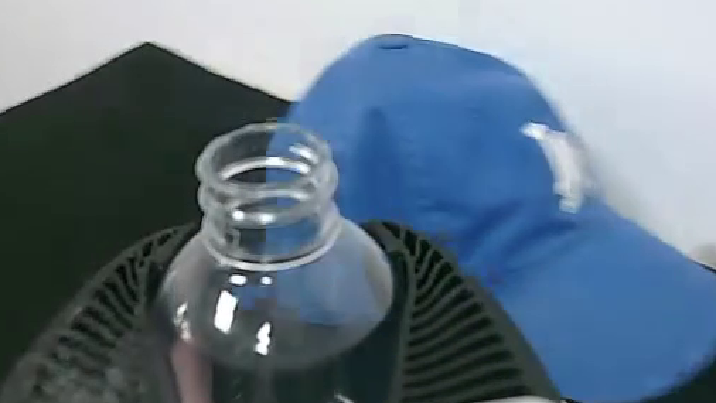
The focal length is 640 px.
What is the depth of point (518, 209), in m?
0.32
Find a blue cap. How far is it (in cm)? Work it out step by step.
Location: (494, 214)
Edges: (344, 54), (677, 387)
Size in the image = sqrt((677 - 344)**2 + (387 - 54)**2) = 471 px
Actual size ~ 21.9 cm
Depth = focal length * actual size / size in the image = 640 * 21.9 / 471 = 29.8 cm
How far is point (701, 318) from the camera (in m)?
0.31
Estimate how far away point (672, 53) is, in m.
0.35
